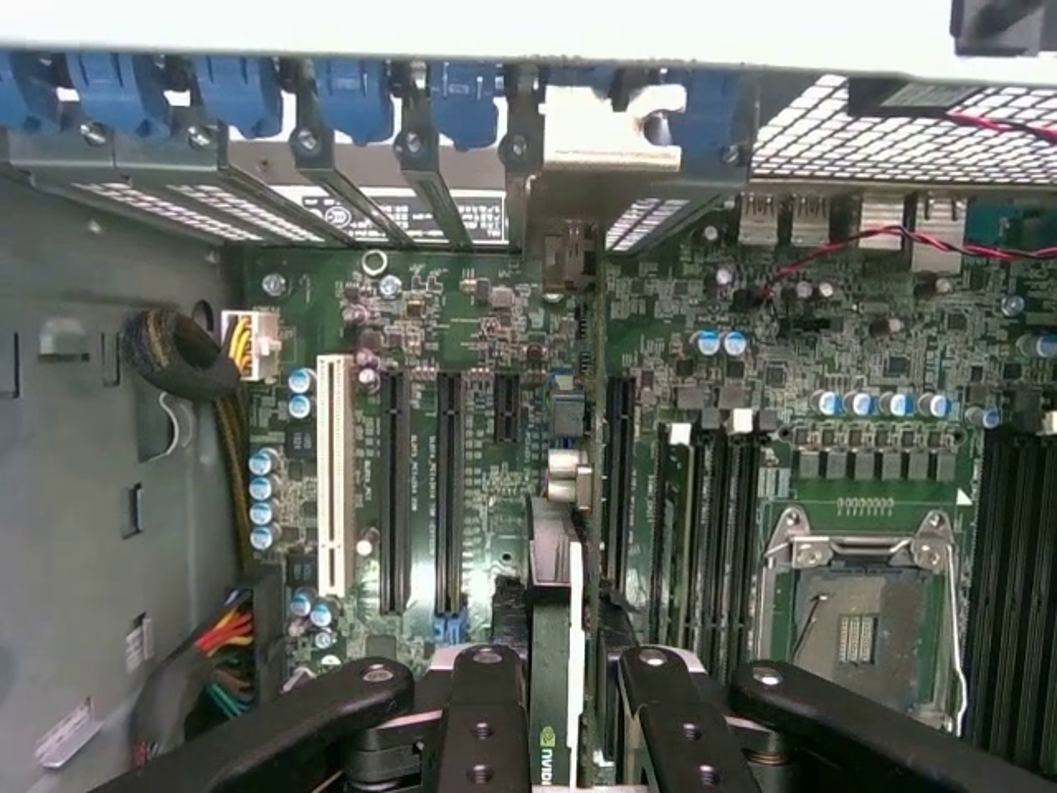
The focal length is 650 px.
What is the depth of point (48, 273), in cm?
14.5
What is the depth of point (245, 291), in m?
0.234
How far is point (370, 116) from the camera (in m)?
0.114
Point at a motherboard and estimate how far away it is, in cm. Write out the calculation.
Pixel: (757, 441)
Edges: (251, 417), (979, 482)
Apparent size = sqrt((979 - 251)**2 + (482 - 417)**2) = 731 px
Physical size ~ 27.4 cm
Depth = focal length * physical size / apparent size = 650 * 27.4 / 731 = 24.4 cm
